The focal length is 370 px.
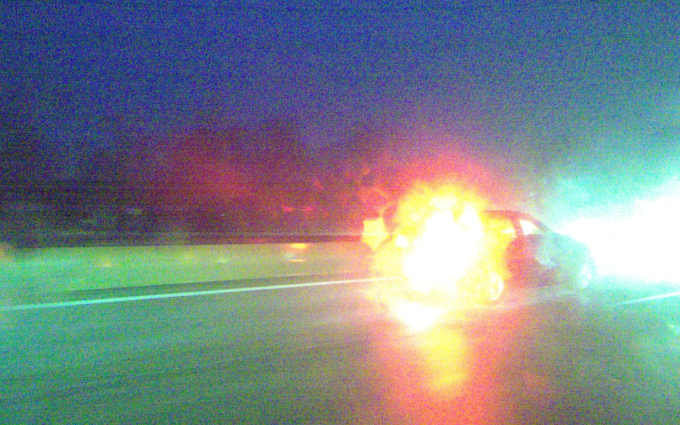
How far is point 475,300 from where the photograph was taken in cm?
636

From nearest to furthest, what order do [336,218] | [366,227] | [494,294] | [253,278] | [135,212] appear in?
[366,227]
[336,218]
[494,294]
[253,278]
[135,212]

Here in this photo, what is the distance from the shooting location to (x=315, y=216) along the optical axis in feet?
20.8

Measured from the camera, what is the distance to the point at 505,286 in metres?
6.84

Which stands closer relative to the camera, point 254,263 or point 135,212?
point 254,263

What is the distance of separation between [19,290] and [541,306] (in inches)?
363

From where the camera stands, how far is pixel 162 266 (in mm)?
7937

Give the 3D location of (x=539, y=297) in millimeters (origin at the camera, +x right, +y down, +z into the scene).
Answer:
(3720, 1524, 6846)

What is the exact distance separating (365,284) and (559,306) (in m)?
3.60

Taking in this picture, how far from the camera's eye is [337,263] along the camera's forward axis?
545 cm

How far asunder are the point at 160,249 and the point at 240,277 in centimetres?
178

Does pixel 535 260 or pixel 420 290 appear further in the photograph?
pixel 535 260

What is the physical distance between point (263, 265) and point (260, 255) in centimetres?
23

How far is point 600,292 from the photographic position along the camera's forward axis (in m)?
7.37

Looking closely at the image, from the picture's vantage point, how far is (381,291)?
5.44 meters

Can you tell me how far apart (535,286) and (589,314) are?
139cm

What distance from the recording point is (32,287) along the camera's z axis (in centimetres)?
685

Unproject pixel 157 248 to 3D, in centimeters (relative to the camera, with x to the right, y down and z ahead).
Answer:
(-389, 74, 795)

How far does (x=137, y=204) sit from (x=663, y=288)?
4311 centimetres

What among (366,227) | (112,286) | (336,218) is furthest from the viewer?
(112,286)

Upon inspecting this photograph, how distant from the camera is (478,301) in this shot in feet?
20.9

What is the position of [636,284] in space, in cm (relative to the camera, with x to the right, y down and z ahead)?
(691, 160, 855)

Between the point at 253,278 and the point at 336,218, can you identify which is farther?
the point at 253,278
